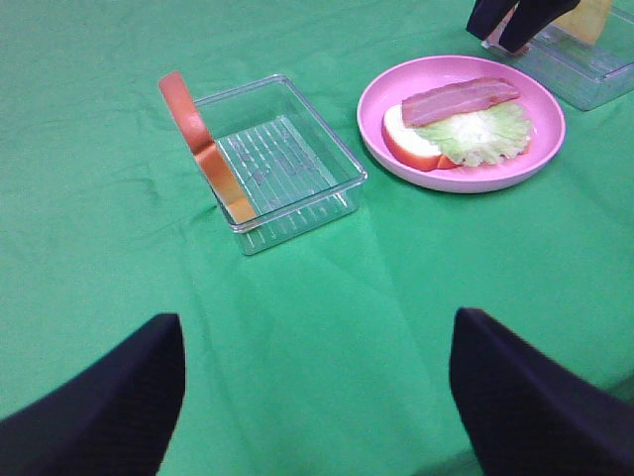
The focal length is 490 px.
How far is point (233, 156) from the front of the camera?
53.6 cm

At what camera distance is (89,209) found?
0.494m

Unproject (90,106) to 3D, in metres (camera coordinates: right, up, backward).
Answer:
(-0.278, 0.136, -0.612)

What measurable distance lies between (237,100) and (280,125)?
57 millimetres

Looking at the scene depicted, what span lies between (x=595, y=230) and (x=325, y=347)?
0.268 metres

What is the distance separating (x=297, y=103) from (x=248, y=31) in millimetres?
253

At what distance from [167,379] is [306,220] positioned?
1.133 ft

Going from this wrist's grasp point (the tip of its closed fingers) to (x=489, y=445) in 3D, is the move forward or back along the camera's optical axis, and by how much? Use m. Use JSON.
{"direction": "back", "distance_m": 0.021}

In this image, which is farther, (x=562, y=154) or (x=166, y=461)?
(x=562, y=154)

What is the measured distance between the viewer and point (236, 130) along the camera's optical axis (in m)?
0.563

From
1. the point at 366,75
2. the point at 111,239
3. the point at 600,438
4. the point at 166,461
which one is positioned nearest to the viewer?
the point at 600,438

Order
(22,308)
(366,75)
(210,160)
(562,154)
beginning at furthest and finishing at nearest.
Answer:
(366,75) → (562,154) → (22,308) → (210,160)

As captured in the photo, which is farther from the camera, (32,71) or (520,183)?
(32,71)

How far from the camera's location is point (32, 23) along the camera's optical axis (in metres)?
0.766

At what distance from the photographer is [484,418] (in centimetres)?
10.1

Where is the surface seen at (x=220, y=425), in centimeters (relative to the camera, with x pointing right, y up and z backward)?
(-6.7, -14.8, -34.8)

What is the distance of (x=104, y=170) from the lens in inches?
20.96

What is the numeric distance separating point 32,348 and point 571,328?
42.6 cm

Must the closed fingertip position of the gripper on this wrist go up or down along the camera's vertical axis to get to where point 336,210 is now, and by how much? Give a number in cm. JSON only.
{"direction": "up", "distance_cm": 3.7}

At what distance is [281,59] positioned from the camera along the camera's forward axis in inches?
26.09

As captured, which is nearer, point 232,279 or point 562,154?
point 232,279

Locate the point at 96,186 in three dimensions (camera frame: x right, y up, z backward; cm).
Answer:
(-22.9, 3.1, -51.7)

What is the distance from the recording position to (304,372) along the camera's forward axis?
37.1 centimetres

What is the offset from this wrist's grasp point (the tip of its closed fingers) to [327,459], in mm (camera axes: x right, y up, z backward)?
(8, -131, -209)

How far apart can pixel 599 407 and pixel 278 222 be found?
1.217 ft

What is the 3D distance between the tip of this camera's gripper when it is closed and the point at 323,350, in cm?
27.0

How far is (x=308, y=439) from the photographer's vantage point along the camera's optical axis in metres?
0.339
